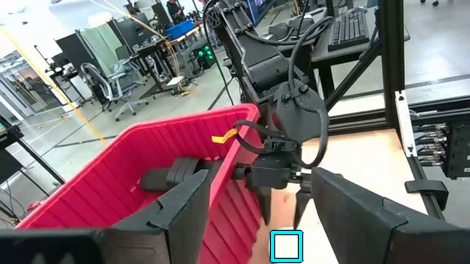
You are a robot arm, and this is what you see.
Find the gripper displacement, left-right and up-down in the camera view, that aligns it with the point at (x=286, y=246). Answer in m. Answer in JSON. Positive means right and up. {"right_m": 0.078, "up_m": -0.276}
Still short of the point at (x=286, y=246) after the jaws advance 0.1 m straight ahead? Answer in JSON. {"result": true}
